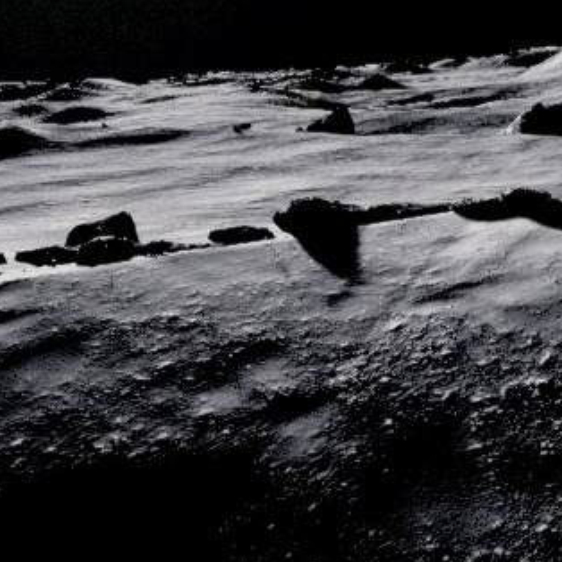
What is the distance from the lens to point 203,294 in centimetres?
741

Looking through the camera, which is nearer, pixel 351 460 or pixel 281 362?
pixel 351 460

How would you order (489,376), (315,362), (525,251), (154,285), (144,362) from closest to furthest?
(489,376), (315,362), (144,362), (525,251), (154,285)

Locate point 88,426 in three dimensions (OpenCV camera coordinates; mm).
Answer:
(-1581, 1191, 5376)

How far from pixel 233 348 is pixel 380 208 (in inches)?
189

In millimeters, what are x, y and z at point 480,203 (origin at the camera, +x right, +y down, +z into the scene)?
(3227, -1242, 8840)

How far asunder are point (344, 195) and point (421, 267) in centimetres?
4821

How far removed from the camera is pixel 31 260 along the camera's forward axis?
42.3 feet

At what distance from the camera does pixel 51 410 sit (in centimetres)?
566

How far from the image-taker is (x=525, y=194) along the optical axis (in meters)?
8.12

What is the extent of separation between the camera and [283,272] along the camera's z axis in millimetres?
7731

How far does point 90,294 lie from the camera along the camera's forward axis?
779cm

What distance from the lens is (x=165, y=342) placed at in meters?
6.43

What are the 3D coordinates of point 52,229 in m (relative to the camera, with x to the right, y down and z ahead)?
(-18.58, -4.52, 50.65)

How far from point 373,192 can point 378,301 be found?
165 ft

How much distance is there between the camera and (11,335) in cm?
700

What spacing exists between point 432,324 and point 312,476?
6.89 ft

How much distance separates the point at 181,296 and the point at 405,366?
10.7ft

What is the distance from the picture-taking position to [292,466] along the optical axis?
4.56m

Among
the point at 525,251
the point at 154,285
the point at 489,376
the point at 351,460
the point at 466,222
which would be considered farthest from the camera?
the point at 466,222

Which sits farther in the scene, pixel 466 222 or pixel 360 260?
pixel 466 222

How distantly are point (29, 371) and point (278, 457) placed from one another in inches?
117

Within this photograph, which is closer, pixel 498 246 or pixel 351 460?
pixel 351 460
